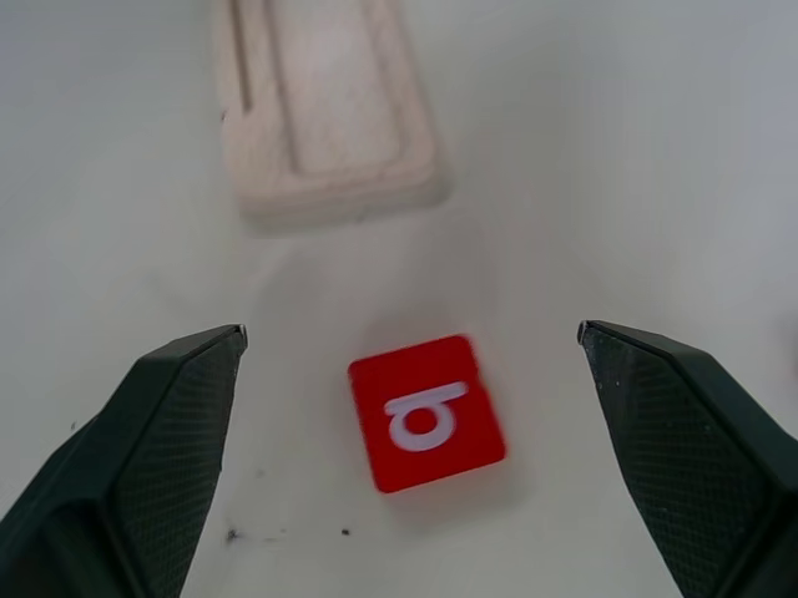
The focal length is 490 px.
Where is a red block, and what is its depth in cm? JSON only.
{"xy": [422, 401], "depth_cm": 12.1}
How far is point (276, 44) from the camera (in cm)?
16.3
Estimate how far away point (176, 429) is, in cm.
7.0
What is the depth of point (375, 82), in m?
0.161
